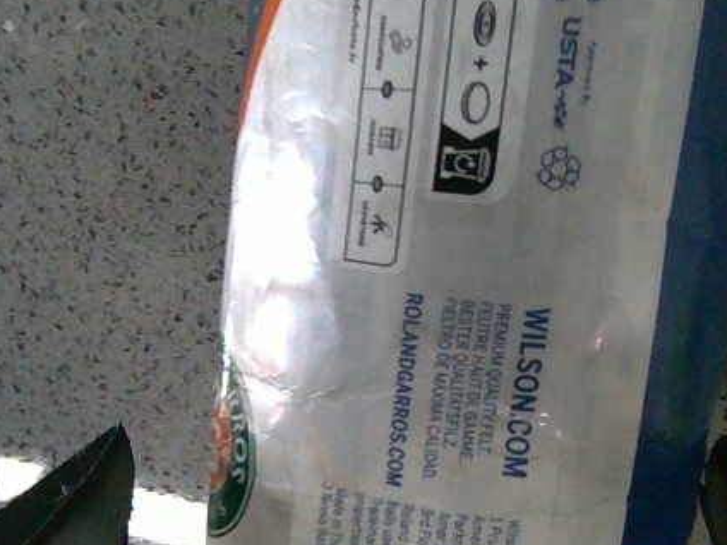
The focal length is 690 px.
What depth would a depth sensor at the camera report for the can at column 486, row 292?

0.075 meters.

For the log: distance between the can at column 486, row 292 and the spot at column 592, row 161?

0.018 meters.

Where along the depth axis is the spot at column 372, row 532, counting from the camera?

0.081 meters.

how far away is the spot at column 616, row 297 from the camera in this shot

0.076 meters.

Quick one: how much further out is the spot at column 186, row 256 than the spot at column 275, row 59?

0.080 meters.

From this vantage point, how far off is the spot at column 251, row 497?

0.087 meters.

Estimate the camera's range to the spot at column 667, row 57.

0.073 meters.

